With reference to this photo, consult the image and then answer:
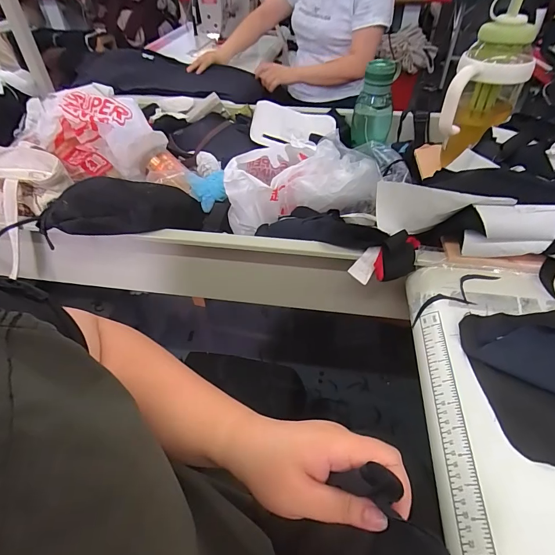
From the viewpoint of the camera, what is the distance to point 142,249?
57.6 centimetres

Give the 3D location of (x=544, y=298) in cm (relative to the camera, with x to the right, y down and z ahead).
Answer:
(33.8, 2.7, 44.8)

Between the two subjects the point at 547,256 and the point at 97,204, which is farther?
the point at 97,204

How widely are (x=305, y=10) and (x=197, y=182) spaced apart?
2.624 ft

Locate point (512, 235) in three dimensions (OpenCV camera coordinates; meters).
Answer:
(0.299, -0.054, 0.450)

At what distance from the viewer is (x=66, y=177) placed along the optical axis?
53.2 cm

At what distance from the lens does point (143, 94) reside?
0.976 metres

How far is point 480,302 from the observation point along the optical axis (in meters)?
0.448

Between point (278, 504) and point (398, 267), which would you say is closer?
point (278, 504)

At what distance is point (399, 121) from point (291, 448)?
2.902ft

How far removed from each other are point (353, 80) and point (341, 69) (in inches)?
2.78

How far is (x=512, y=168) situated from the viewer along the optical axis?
1.486 feet

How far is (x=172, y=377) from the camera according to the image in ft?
1.036

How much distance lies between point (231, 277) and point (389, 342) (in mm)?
888

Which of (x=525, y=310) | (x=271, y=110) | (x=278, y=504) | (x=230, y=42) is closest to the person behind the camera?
(x=278, y=504)

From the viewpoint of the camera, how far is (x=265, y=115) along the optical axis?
88.7 cm

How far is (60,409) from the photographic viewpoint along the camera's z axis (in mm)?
188

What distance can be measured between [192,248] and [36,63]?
797 millimetres

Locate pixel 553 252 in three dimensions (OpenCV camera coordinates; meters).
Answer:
(0.353, -0.032, 0.453)

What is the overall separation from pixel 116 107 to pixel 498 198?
634mm

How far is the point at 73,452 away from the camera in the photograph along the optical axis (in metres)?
0.177

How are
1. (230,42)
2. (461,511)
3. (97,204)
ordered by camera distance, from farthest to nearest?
(230,42)
(97,204)
(461,511)

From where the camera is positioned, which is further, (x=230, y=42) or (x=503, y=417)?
(x=230, y=42)
